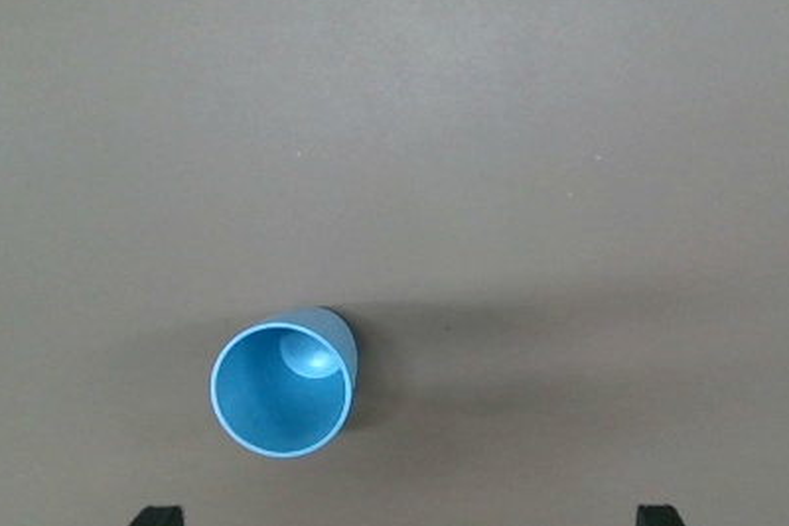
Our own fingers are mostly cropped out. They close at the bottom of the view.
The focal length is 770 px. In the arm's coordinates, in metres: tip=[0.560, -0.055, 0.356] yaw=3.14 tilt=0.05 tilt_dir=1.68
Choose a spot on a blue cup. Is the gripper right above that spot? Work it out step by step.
Blue cup: pixel (283, 381)
Going straight down, the gripper lands at: (444, 249)
Offset right in the image ≈ -0.109 m
Offset up in the image ≈ -0.081 m
Image right, in the arm's axes = (cos(yaw), sin(yaw)) = (cos(3.14), sin(3.14)) = (-1.000, 0.002)
Image up, in the arm's axes = (-sin(yaw), cos(yaw)) = (-0.002, -1.000)
Move = offset right × image right + offset up × image up = -0.109 × (-1.000, 0.002) + (-0.081) × (-0.002, -1.000) = (0.109, 0.081) m
Target = tip + move = (0.560, -0.055) + (0.109, 0.081) = (0.669, 0.026) m
Length of the move = √(0.109² + 0.081²) = 0.136 m
Lined up (within 0.02 m)? 0.136 ≥ 0.02, so no
